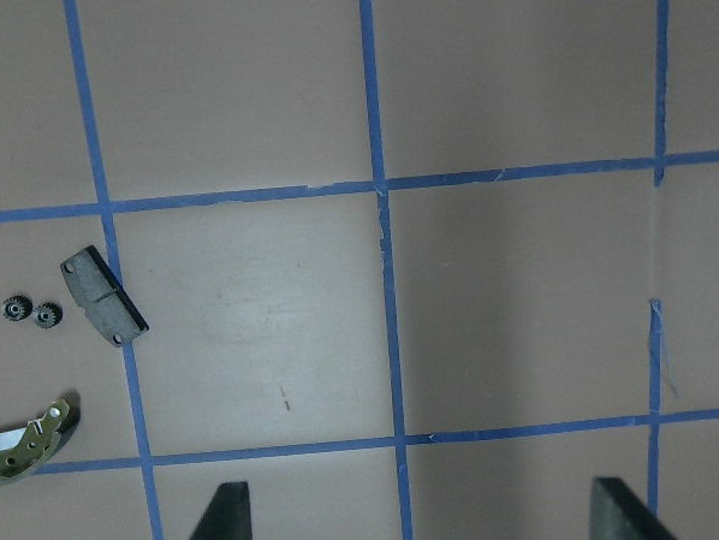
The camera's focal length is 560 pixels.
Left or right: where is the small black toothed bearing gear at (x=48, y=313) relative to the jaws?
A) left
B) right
A) left

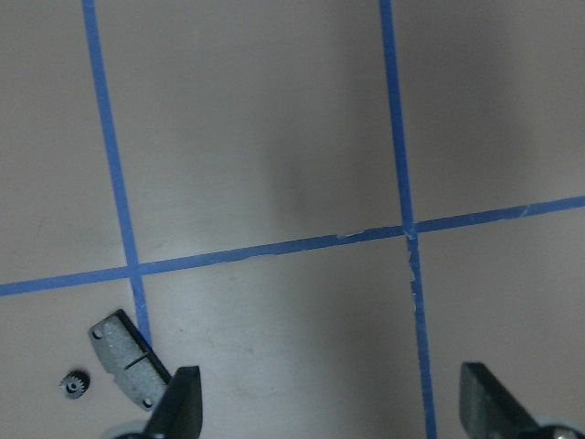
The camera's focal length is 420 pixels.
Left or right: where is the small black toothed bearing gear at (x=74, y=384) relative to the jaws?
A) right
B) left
B) left

